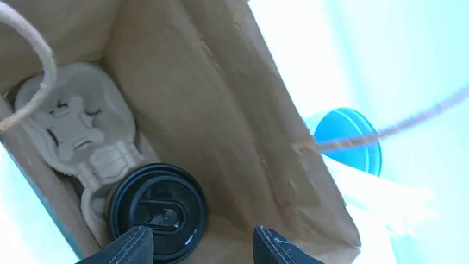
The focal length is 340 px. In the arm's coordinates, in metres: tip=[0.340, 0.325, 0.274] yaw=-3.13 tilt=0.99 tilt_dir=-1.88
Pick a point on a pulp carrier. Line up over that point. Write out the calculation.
Pulp carrier: at (72, 128)
Spot straight below the gripper: (127, 209)
Gap right in the image ≈ -0.032 m
Gap up in the image ≈ 0.085 m
Image right, in the arm's axes = (cos(yaw), sin(yaw)) = (cos(-3.13), sin(-3.13)) = (-1.000, -0.012)
Image up, in the arm's axes = (-sin(yaw), cos(yaw)) = (0.012, -1.000)
Move = gap right × image right + gap up × image up = -0.032 × (-1.000, -0.012) + 0.085 × (0.012, -1.000) = (0.033, -0.085) m
Goal = tip + move = (0.340, 0.325) + (0.033, -0.085) = (0.373, 0.240) m
Length of the move = √(0.033² + (-0.085)²) = 0.091 m
Lined up before moving (within 0.02 m)? 0.091 ≥ 0.02, so no
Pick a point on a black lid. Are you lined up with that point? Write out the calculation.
Black lid: at (159, 214)
Spot straight below the gripper: (127, 209)
Gap right in the image ≈ 0.027 m
Gap up in the image ≈ -0.004 m
Image right, in the arm's axes = (cos(yaw), sin(yaw)) = (cos(-3.13), sin(-3.13)) = (-1.000, -0.012)
Image up, in the arm's axes = (-sin(yaw), cos(yaw)) = (0.012, -1.000)
Move = gap right × image right + gap up × image up = 0.027 × (-1.000, -0.012) + (-0.004) × (0.012, -1.000) = (-0.027, 0.004) m
Goal = tip + move = (0.340, 0.325) + (-0.027, 0.004) = (0.313, 0.329) m
Length of the move = √((-0.027)² + 0.004²) = 0.027 m
Lined up (within 0.02 m)? 0.027 ≥ 0.02, so no
